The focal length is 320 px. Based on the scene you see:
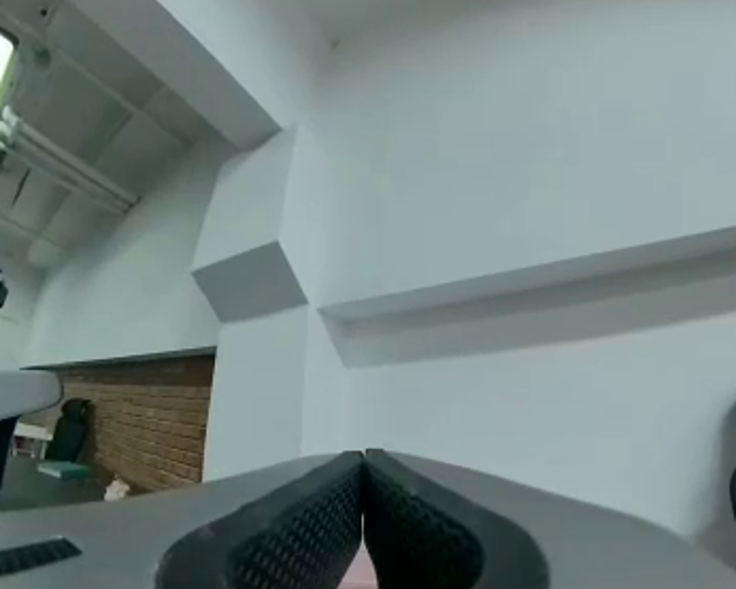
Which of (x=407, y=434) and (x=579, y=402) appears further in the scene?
(x=407, y=434)

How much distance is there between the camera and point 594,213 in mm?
655

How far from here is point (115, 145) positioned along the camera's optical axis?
2.15 metres

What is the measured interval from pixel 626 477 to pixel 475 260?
24.75 inches

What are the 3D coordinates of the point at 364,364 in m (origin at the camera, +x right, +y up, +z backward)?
(-0.010, -0.218, -0.978)

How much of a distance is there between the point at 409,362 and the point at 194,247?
126.6cm

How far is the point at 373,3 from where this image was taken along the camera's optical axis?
55.08 inches

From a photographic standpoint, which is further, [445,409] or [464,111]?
[464,111]

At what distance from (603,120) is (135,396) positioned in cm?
246.3

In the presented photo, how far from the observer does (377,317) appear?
1.00 metres

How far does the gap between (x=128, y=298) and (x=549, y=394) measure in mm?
2236

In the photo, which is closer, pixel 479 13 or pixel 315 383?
pixel 315 383

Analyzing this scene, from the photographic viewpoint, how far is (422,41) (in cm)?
123.5

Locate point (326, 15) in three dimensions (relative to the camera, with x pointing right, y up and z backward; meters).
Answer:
(-0.228, 1.578, -1.467)

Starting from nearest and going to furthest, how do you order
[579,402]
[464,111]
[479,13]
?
1. [579,402]
2. [464,111]
3. [479,13]

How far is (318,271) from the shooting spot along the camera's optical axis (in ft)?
3.18

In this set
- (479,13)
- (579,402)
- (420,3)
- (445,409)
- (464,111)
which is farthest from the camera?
(420,3)

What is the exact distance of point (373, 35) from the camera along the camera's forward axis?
4.819 ft

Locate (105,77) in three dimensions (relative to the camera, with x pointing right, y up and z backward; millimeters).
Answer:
(-1834, 1525, -1597)

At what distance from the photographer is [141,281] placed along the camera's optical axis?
68.43 inches

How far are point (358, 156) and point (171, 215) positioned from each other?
1447mm

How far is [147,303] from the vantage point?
1.59 metres

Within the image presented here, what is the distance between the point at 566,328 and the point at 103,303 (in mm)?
2782
